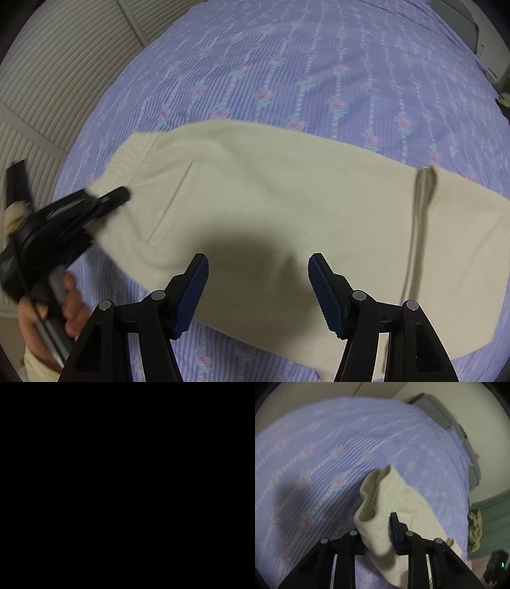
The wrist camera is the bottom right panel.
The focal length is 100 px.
[INFO] distance from camera to the point at (x=463, y=469): 35 inches
[INFO] Euclidean the point at (x=422, y=457)–the point at (x=354, y=429): 10 inches
[INFO] depth reading for the point at (x=422, y=457): 13 inches
[INFO] the point at (x=354, y=429) distance to camera: 8 inches
[INFO] the point at (x=437, y=456) or the point at (x=311, y=458) farther away: the point at (x=437, y=456)
[INFO] camera range to the point at (x=301, y=523): 4 inches
[INFO] viewer distance to the point at (x=455, y=438): 36 inches
